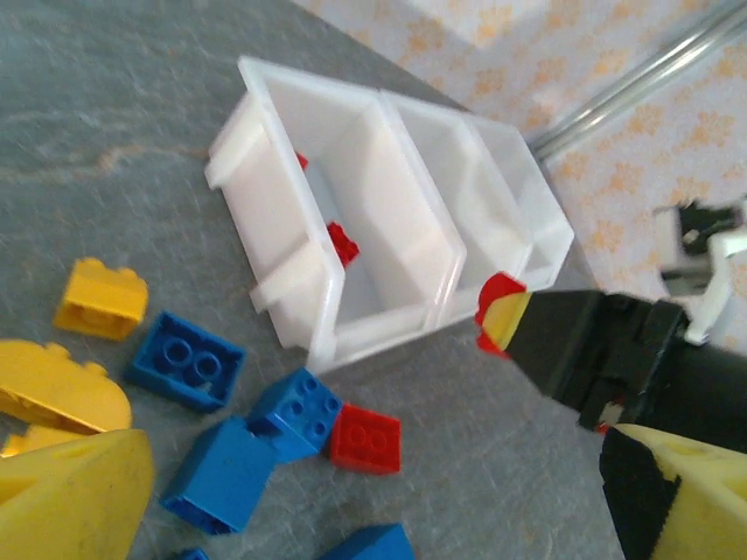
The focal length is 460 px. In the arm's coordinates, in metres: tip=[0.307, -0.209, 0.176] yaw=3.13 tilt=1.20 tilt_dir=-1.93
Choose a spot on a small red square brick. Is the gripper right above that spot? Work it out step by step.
Small red square brick: pixel (367, 438)
Where the gripper would land: (125, 527)
Gap right in the image ≈ 0.115 m
Gap up in the image ≈ 0.055 m
Image right, in the arm's axes = (cos(yaw), sin(yaw)) = (cos(3.13), sin(3.13)) = (-1.000, 0.012)
Image up, in the arm's axes = (-sin(yaw), cos(yaw)) = (-0.012, -1.000)
Move = gap right × image right + gap up × image up = 0.115 × (-1.000, 0.012) + 0.055 × (-0.012, -1.000) = (-0.116, -0.054) m
New position = tip + move = (0.307, -0.209) + (-0.116, -0.054) = (0.191, -0.263) m
Distance to move = √((-0.116)² + (-0.054)²) = 0.128 m
Lined up (within 0.02 m)? 0.128 ≥ 0.02, so no
